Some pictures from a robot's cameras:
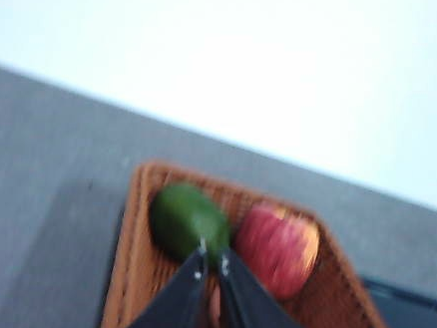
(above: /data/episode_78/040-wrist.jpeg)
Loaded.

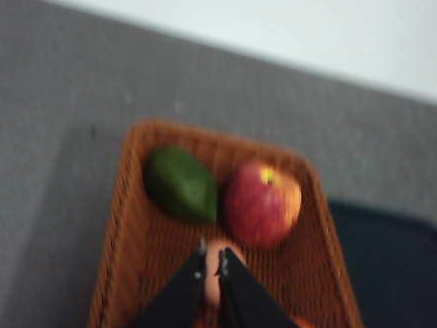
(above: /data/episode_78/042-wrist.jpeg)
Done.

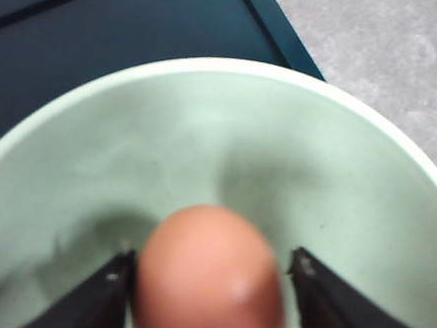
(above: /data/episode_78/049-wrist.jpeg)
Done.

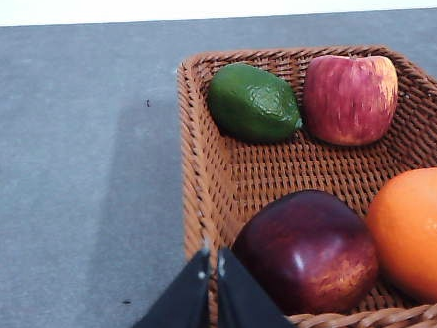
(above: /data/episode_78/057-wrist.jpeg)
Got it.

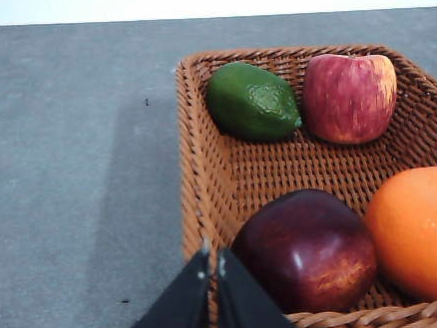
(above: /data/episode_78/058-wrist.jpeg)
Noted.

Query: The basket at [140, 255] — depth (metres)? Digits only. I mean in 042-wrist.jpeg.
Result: 0.381
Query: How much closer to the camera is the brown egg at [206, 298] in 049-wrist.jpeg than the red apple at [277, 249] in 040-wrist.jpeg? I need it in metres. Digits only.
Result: 0.263
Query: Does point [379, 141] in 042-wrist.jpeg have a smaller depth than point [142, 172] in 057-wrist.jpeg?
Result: no
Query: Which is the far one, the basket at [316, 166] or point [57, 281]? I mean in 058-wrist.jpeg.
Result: basket at [316, 166]
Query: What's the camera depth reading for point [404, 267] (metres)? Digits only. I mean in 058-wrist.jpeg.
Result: 0.216
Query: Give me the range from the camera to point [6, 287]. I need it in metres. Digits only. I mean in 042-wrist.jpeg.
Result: 0.350
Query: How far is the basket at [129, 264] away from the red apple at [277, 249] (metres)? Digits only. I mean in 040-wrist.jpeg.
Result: 0.132
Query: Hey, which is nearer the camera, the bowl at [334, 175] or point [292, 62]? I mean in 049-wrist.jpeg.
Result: bowl at [334, 175]
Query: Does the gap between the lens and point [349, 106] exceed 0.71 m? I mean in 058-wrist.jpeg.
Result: no
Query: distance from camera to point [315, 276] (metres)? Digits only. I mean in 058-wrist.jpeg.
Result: 0.194
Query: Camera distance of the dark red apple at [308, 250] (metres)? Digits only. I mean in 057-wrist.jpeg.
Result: 0.197
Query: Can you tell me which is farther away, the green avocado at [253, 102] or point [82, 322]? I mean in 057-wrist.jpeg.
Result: green avocado at [253, 102]
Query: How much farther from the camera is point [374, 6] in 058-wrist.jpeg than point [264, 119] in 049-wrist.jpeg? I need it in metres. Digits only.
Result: 0.600
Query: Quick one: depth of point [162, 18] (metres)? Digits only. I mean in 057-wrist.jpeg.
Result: 0.700
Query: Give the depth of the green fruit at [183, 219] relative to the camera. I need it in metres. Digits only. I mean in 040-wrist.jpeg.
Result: 0.375
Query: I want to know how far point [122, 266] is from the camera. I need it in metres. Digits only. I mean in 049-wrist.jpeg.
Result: 0.114
